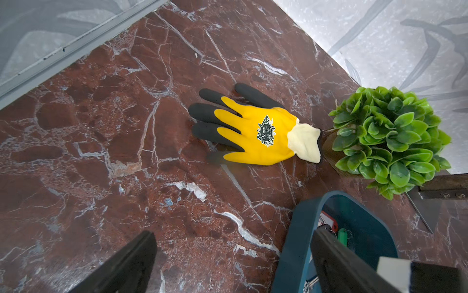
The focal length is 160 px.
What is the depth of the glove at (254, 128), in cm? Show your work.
True size ~ 12.4 cm
Edge pixels: (254, 88), (254, 163)
Size in pixels = 163 - 88 = 75 px
Depth = focal length * true size / size in pixels = 160 * 12.4 / 75 = 26.5 cm
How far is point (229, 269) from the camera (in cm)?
21.4
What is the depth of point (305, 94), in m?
0.366
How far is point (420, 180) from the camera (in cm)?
21.9
